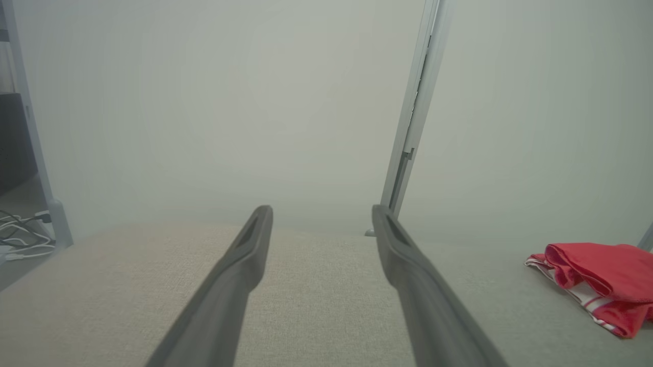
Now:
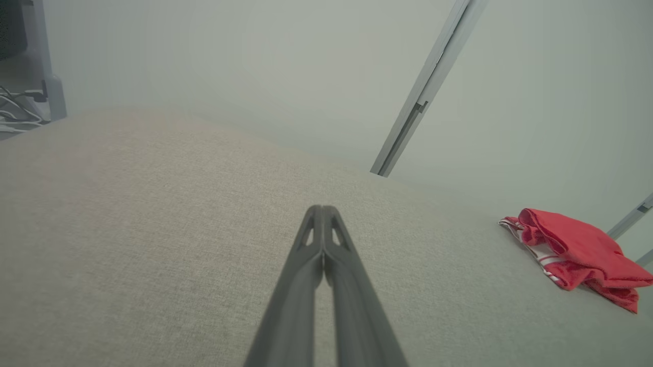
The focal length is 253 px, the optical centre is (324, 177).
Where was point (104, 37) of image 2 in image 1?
[96, 159]
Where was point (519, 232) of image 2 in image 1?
[551, 272]
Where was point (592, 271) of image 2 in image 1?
[649, 307]
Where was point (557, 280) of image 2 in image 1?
[613, 329]
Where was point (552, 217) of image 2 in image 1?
[583, 249]
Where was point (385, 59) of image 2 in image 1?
[362, 119]
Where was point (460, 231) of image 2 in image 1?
[484, 293]
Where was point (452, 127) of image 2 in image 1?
[448, 165]
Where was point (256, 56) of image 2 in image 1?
[239, 145]
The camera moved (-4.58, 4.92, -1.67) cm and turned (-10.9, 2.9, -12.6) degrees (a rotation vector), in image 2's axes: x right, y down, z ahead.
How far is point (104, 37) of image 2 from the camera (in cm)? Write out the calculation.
Match in image 1: (96, 159)
Lens distortion: too large to triangulate
Depth by eye: about 58.1 cm
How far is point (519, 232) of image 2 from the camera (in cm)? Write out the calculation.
Match in image 1: (551, 272)
Lens distortion: too large to triangulate
Depth by eye: about 45.5 cm
